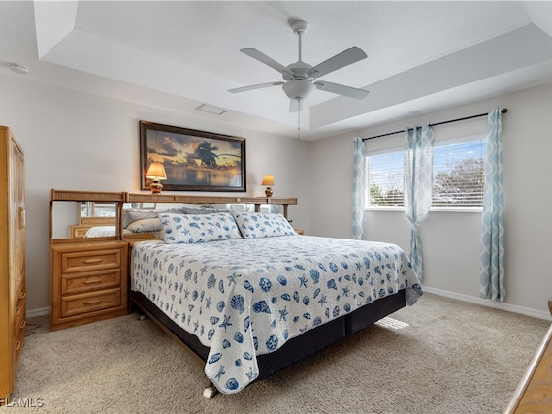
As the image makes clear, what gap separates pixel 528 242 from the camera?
3020 millimetres

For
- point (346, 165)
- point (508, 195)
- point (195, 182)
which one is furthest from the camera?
point (346, 165)

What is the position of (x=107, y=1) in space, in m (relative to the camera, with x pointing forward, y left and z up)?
(2.29, 1.29, 1.57)

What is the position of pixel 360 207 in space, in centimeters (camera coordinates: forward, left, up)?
(458, -134, -2)

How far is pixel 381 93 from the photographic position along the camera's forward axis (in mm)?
3677

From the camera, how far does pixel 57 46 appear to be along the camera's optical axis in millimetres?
2607

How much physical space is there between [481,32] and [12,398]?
14.5ft

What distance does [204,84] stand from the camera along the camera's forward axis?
3.53 m

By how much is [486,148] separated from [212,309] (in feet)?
11.4

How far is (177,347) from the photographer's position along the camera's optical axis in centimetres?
233

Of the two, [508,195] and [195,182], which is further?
[195,182]

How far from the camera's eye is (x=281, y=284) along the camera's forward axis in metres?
1.77

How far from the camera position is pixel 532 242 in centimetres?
299

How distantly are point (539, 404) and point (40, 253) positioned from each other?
12.7 feet

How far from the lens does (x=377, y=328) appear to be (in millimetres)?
2663

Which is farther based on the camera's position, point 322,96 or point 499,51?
point 322,96

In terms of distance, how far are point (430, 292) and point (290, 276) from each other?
2.86 meters

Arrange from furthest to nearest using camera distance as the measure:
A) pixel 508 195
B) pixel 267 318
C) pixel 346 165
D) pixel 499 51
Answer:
pixel 346 165 > pixel 508 195 > pixel 499 51 > pixel 267 318

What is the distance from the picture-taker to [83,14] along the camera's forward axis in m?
2.44

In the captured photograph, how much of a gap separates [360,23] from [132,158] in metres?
2.89

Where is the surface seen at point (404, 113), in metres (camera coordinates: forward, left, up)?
(3.88, -1.73, 1.25)

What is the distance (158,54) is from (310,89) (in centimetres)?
178

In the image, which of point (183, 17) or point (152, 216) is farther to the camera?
point (152, 216)
